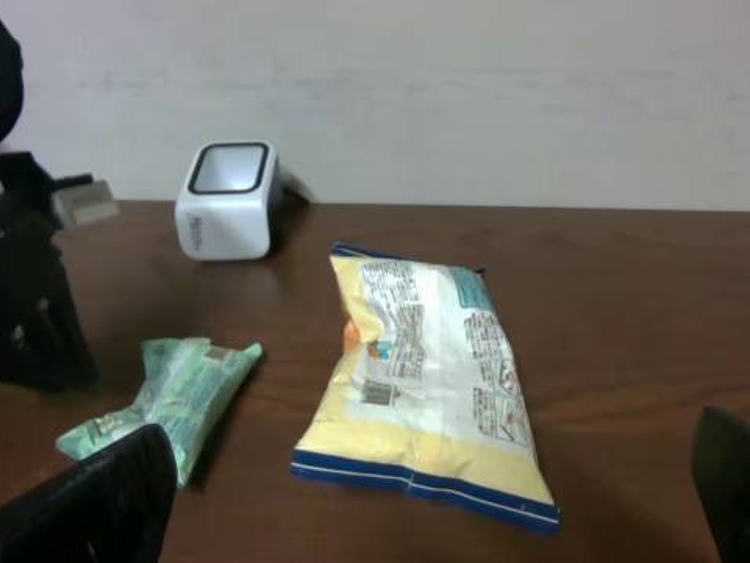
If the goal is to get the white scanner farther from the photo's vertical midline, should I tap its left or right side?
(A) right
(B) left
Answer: (A)
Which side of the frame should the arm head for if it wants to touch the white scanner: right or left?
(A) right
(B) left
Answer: (B)
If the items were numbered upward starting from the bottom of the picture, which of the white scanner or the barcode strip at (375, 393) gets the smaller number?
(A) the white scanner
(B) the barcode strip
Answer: (B)
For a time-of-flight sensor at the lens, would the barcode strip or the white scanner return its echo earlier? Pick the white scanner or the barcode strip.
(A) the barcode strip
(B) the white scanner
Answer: (A)
